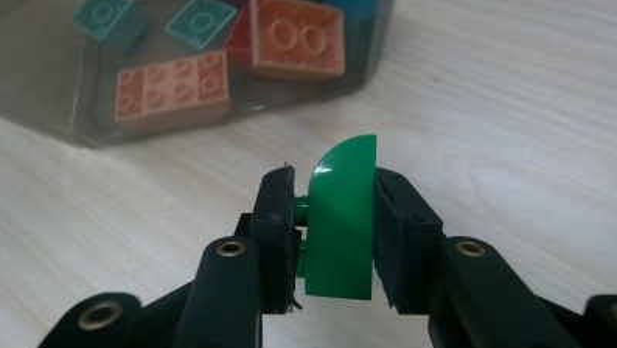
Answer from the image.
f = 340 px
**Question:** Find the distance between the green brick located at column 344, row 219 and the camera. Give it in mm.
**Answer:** approximately 99 millimetres

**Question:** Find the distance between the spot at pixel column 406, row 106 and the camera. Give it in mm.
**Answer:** approximately 186 millimetres

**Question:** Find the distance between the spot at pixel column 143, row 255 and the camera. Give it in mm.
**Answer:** approximately 177 millimetres

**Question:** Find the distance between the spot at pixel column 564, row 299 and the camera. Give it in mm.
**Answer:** approximately 145 millimetres

